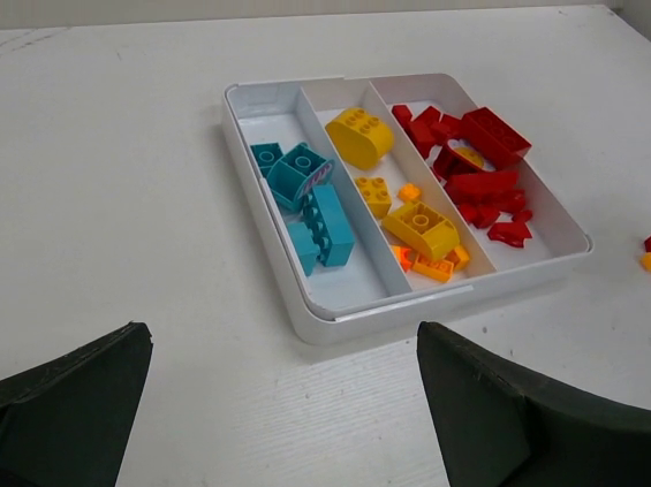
Operator: How wide does the hand have to open to take the glossy red lego seen at (487, 132), in cm? Answer in JSON.
Robot: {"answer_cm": 3.7}
Operator: Tell me the distance from the camera to the shallow white plastic tray. Use cm. Answer in JSON.
Robot: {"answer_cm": 46.6}
Operator: Tell me the actual length of the glossy red lego seen at (487, 132). Use cm. Answer in JSON.
Robot: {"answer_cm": 6.8}
